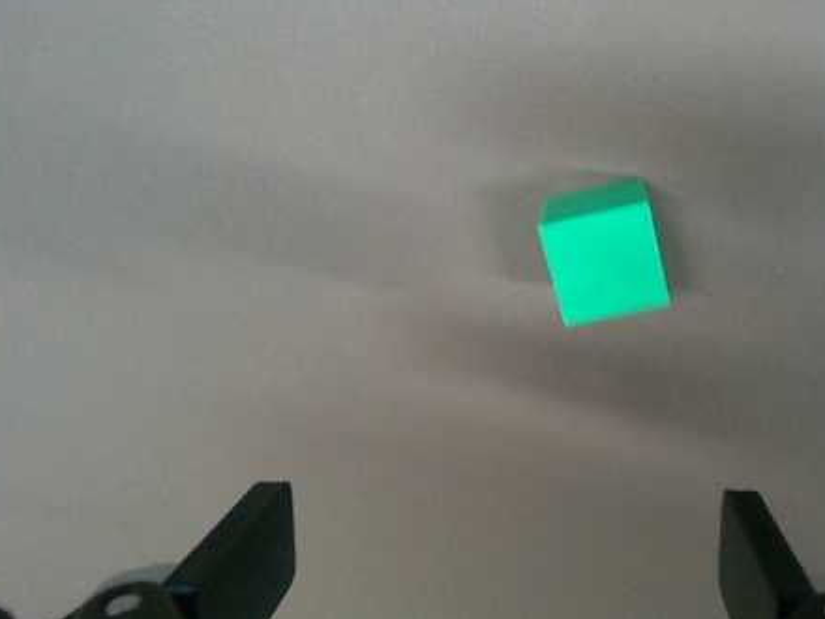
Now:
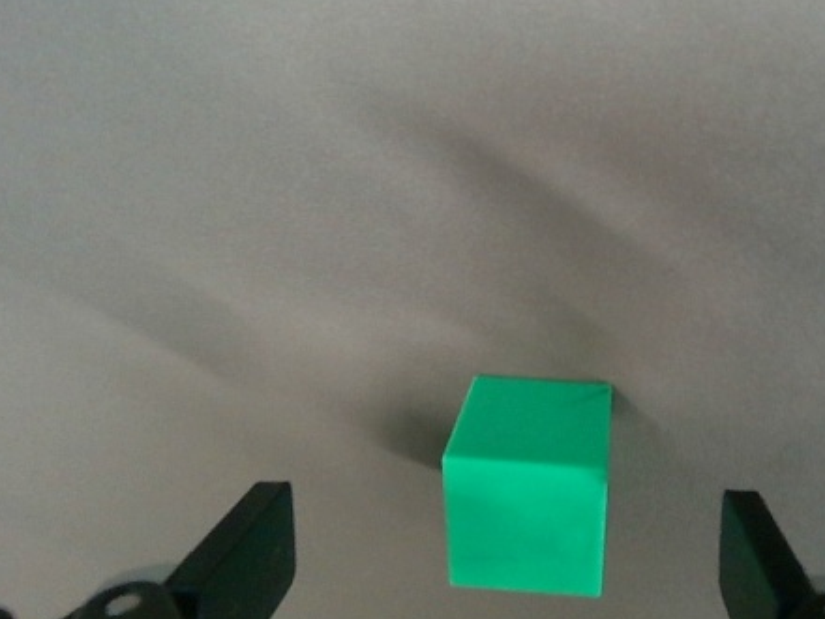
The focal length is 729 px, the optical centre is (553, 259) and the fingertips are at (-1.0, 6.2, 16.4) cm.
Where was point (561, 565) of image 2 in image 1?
[637, 284]
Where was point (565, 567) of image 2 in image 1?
[639, 285]
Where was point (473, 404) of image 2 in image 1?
[549, 204]
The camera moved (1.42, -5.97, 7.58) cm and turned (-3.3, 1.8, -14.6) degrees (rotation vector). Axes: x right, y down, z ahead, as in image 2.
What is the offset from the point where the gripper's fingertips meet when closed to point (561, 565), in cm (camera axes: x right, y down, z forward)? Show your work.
Match in image 1: (637, 284)
Lens distortion: small
With the camera's turn undone = (637, 284) rotated by (3.3, -1.8, 14.6) degrees = (610, 260)
Disparity in y = 260 − 565 = -305 px
Pixels from centre = 260 − 259 = 1 px
Depth = (focal length × move down − pixels from centre × move ahead) ÷ disparity = (729 × (-5.97) − 1 × 7.58) ÷ (-305) = (-4352.13 − 7.58) ÷ (-305) = -4359.71 ÷ (-305) = 14.3 cm
Right of the camera = (x − centre x) × depth ÷ focal length = (561 − 553) × 14.3 ÷ 729 = 0.2 cm
Down from the camera = (y − centre y) × depth ÷ focal length = (565 − 259) × 14.3 ÷ 729 = 6.0 cm
Offset = (right, down, depth) − fingertips = (0.2, 6.0, 14.3) − (-1.0, 6.2, 16.4) = (1.2, -0.2, -2.1) cm
Would the fingertips close on that exact spot? yes
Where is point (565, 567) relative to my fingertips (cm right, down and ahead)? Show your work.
Match in image 1: (639, 285)
Lens distortion: small
With the camera's turn undone = (639, 285) rotated by (3.3, -1.8, 14.6) degrees = (612, 261)
Disparity in y = 261 − 567 = -306 px
Pixels from centre = 261 − 259 = 2 px
Depth = (focal length × move down − pixels from centre × move ahead) ÷ disparity = (729 × (-5.97) − 2 × 7.58) ÷ (-306) = (-4352.13 − 15.16) ÷ (-306) = -4367.29 ÷ (-306) = 14.3 cm
Right of the camera = (x − centre x) × depth ÷ focal length = (565 − 553) × 14.3 ÷ 729 = 0.2 cm
Down from the camera = (y − centre y) × depth ÷ focal length = (567 − 259) × 14.3 ÷ 729 = 6.0 cm
Offset = (right, down, depth) − fingertips = (0.2, 6.0, 14.3) − (-1.0, 6.2, 16.4) = (1.2, -0.2, -2.1) cm
Would the fingertips close on that exact spot? yes
